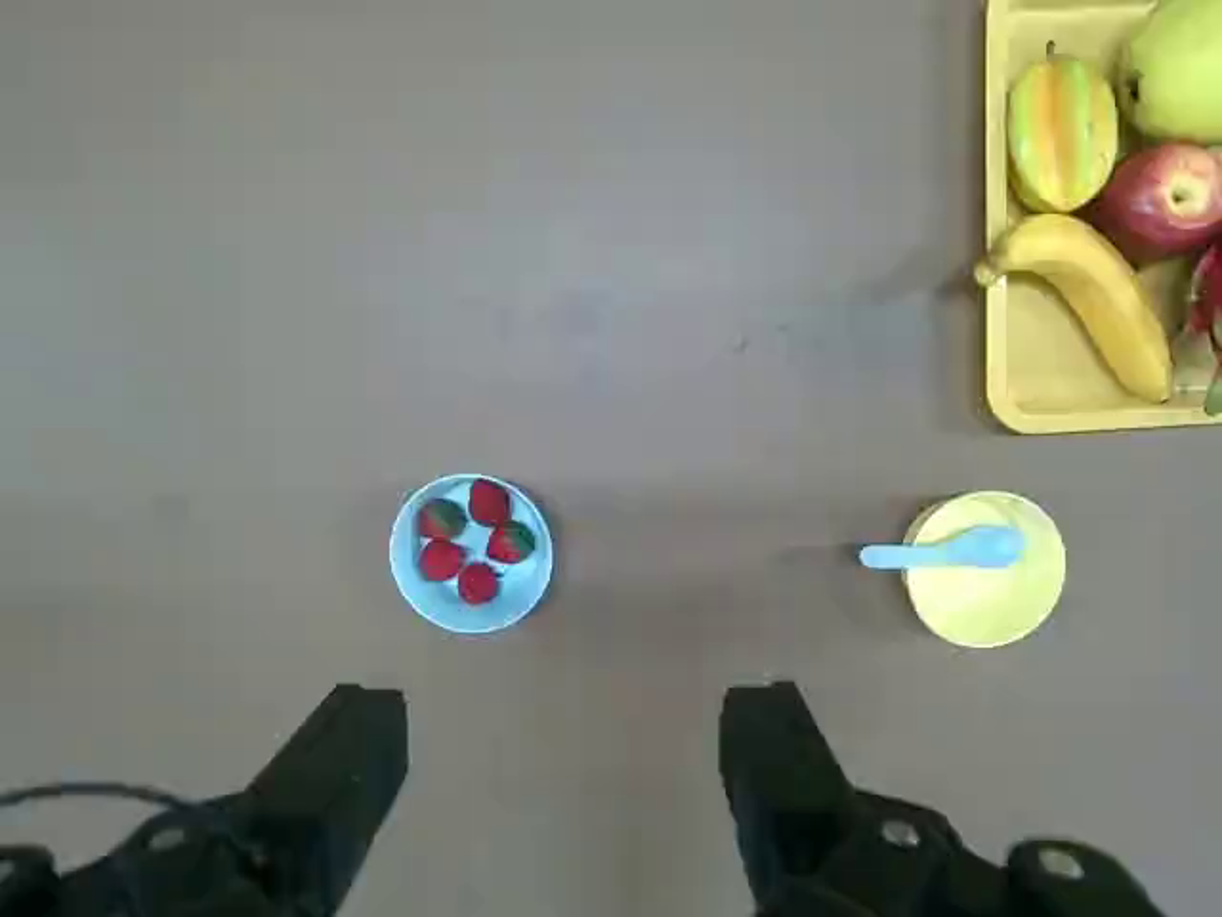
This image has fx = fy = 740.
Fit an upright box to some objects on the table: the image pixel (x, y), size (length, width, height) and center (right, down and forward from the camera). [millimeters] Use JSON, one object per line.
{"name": "blue bowl", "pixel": [524, 585], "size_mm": [117, 117, 44], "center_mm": [-103, 69, 565]}
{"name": "yellow bowl", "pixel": [969, 608], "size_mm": [115, 114, 46], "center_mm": [280, 81, 564]}

